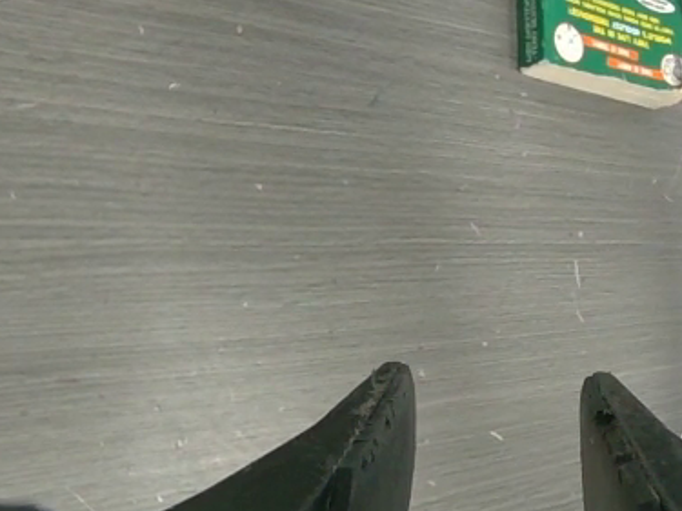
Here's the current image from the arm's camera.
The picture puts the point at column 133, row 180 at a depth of 340 millimeters.
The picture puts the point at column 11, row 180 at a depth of 319 millimeters.
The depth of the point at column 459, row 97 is 429 millimeters.
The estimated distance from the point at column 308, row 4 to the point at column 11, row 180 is 155 millimeters.
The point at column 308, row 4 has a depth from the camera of 389 millimeters.
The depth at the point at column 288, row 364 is 364 millimeters.
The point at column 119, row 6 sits 345 millimeters from the camera.
